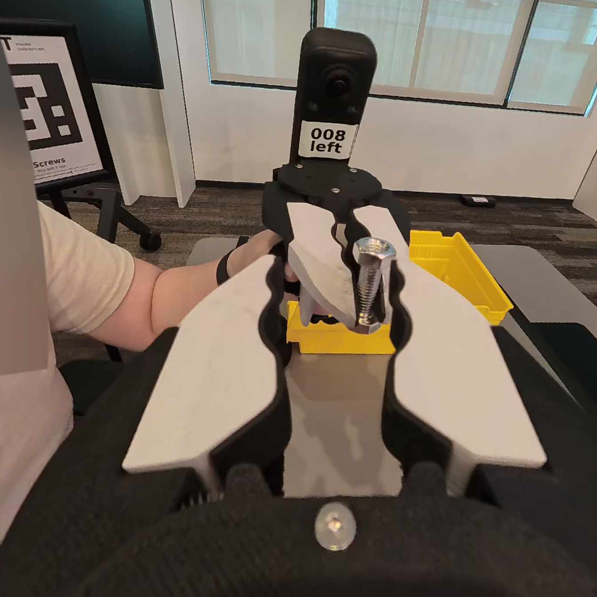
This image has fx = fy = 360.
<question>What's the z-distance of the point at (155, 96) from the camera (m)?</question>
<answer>2.36 m.</answer>
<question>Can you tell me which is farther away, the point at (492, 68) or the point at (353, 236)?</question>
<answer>The point at (492, 68).</answer>
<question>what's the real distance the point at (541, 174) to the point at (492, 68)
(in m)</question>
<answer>1.01 m.</answer>
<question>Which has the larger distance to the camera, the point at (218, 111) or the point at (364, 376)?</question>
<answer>The point at (218, 111).</answer>
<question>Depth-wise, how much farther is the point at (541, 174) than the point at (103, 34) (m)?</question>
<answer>1.64 m.</answer>
